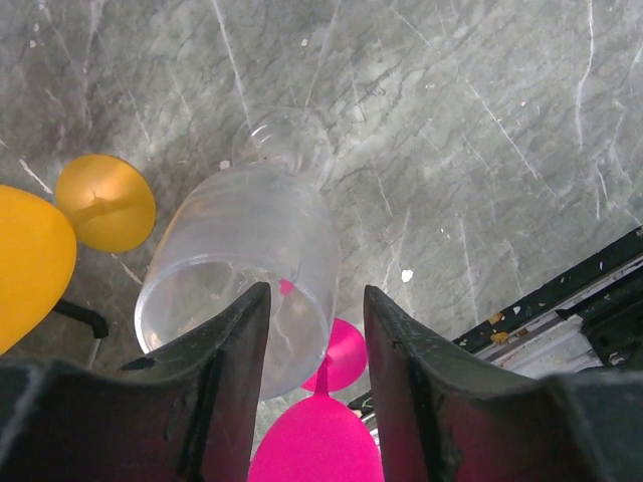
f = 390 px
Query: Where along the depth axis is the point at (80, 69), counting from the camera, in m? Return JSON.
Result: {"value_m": 0.262}
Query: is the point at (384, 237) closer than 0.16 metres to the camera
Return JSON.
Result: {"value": false}
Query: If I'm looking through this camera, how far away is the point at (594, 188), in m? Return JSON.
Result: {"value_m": 0.283}
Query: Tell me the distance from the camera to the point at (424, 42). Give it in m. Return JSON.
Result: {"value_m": 0.253}
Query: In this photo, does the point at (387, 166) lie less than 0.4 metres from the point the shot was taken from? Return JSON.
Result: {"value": true}
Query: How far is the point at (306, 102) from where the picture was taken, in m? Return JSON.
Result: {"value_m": 0.266}
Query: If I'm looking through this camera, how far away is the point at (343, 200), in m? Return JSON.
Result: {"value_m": 0.288}
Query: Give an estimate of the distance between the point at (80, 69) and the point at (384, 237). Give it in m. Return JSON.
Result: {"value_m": 0.240}
